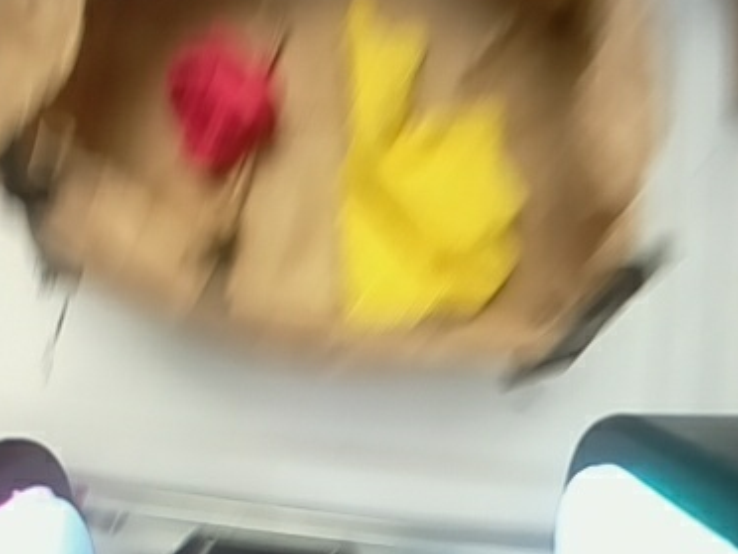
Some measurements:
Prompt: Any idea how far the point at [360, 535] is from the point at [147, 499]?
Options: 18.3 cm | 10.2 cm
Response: 10.2 cm

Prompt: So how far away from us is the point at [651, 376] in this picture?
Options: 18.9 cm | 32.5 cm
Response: 32.5 cm

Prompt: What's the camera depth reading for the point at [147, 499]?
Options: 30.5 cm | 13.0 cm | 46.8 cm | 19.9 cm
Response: 30.5 cm

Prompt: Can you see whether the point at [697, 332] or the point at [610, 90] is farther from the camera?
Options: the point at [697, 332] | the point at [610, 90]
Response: the point at [697, 332]

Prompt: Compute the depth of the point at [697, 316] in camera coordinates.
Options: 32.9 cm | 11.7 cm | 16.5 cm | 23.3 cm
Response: 32.9 cm

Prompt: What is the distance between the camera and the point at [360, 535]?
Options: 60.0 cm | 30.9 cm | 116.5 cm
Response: 30.9 cm

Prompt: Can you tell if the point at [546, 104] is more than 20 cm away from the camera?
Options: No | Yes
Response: Yes

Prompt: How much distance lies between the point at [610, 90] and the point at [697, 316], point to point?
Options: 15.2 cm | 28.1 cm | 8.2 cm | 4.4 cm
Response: 15.2 cm

